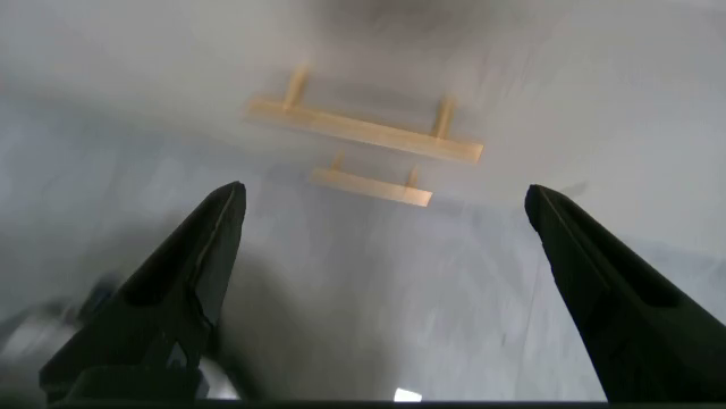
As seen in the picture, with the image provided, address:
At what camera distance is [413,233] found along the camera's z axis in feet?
2.059

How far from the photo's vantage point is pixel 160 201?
0.649 meters

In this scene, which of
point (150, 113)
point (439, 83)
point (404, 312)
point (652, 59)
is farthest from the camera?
point (404, 312)

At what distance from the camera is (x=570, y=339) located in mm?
598

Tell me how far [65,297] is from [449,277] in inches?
26.07

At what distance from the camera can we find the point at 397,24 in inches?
6.92

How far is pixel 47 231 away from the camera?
25.91 inches

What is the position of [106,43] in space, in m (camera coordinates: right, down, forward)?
(-0.191, -0.119, 0.277)

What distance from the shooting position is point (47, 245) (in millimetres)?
655

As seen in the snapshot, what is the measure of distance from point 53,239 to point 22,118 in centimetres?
23.5

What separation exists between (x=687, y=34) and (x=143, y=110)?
48.6 cm

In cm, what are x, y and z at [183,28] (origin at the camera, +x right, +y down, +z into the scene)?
(-10.9, -10.7, 22.8)

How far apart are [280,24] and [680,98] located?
20.8 centimetres

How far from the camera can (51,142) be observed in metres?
0.676

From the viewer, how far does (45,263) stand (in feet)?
2.136

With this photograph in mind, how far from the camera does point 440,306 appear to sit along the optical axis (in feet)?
2.009

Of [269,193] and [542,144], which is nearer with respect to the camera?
[542,144]

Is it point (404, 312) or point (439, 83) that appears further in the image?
point (404, 312)

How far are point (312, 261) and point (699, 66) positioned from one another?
54.3 cm

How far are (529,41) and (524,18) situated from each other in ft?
0.054

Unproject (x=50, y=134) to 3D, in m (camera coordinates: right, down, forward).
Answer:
(-0.567, -0.124, 0.677)

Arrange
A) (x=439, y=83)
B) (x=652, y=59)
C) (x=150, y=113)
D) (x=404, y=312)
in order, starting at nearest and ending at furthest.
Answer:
(x=652, y=59), (x=439, y=83), (x=150, y=113), (x=404, y=312)

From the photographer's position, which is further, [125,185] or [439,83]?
[125,185]
